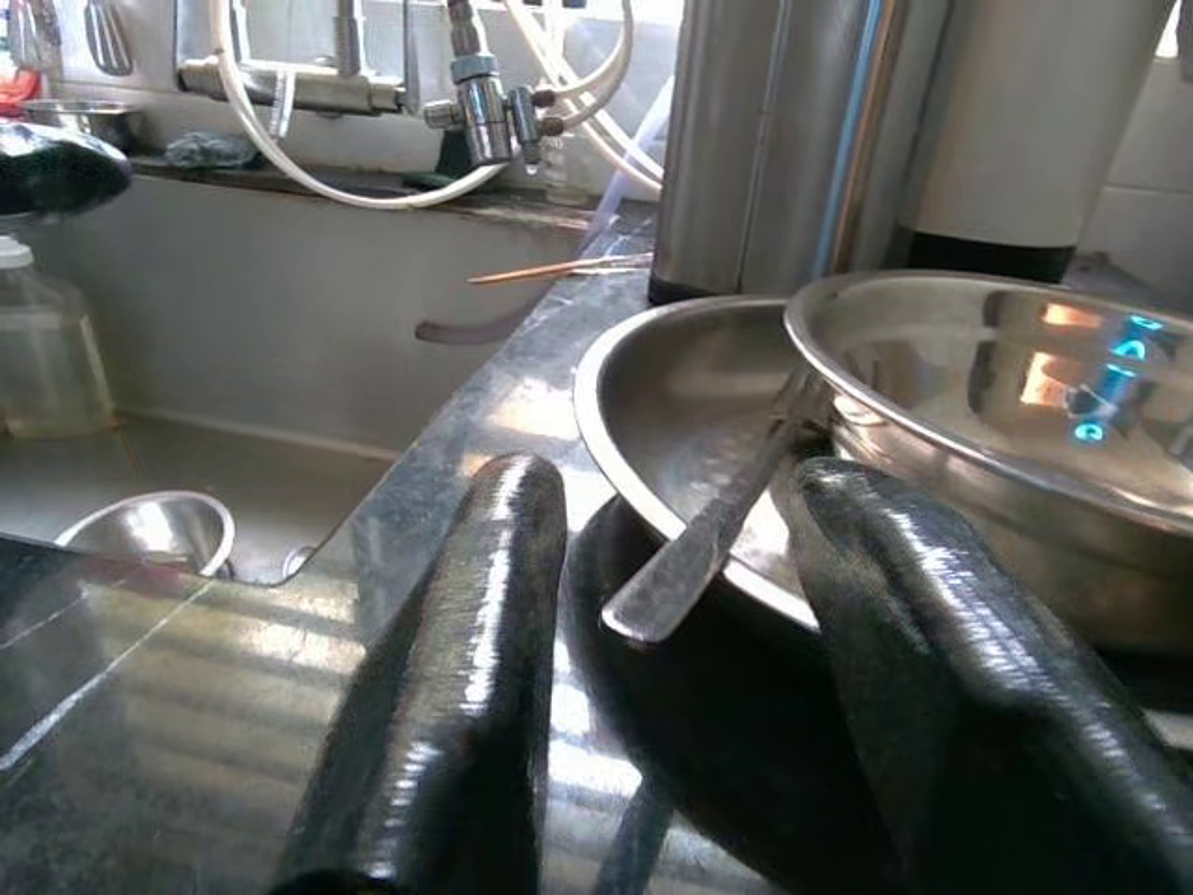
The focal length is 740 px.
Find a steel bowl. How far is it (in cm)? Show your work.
Pixel: (114, 122)
Opposite edges: (36, 99), (139, 131)
Apparent size = sqrt((139 - 36)^2 + (131 - 99)^2) = 108 px
True size ≈ 9.2 cm
Distance from the camera = focal length * true size / apparent size = 740 * 9.2 / 108 = 63.0 cm
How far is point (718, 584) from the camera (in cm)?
11.8
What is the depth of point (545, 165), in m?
0.55
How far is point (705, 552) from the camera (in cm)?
10.9
